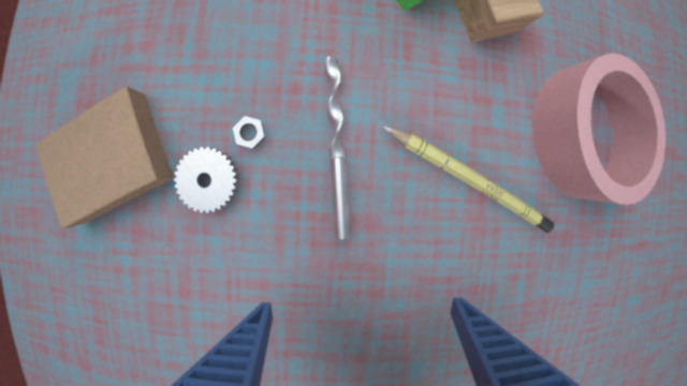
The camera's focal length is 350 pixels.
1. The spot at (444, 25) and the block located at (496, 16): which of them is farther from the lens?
The spot at (444, 25)
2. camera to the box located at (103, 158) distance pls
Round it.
0.17 m
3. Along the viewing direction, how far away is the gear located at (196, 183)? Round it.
0.19 m
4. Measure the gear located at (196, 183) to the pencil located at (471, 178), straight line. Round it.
0.16 m
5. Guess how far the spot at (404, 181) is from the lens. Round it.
0.21 m
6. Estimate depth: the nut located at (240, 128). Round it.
0.19 m
